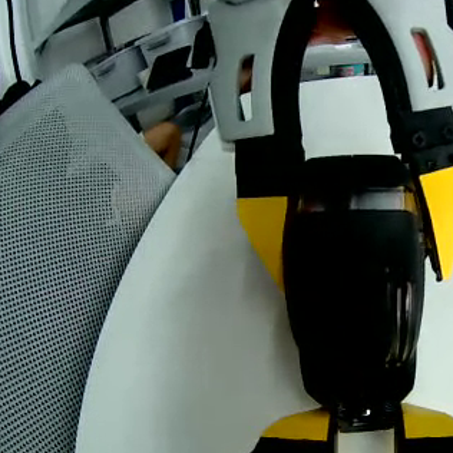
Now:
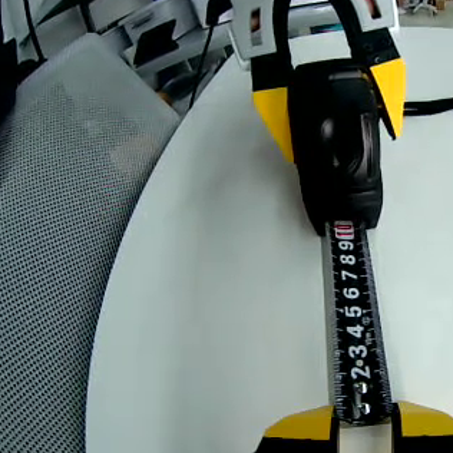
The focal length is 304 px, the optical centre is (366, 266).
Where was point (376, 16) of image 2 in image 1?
[435, 84]
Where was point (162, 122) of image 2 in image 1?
[156, 175]
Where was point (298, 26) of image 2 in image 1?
[315, 65]
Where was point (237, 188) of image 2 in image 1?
[233, 301]
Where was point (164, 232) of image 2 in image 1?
[144, 346]
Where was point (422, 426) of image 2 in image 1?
on the gripper
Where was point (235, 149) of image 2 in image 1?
[234, 236]
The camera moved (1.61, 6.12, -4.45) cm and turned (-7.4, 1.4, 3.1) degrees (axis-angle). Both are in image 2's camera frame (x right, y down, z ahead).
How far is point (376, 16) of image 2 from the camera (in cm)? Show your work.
Match in image 1: (435, 84)
Lens distortion: too large to triangulate
Depth by eye: about 13.3 cm
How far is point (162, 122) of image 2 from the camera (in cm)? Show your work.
Match in image 1: (156, 175)
Lens distortion: too large to triangulate
Depth by eye: about 26.7 cm
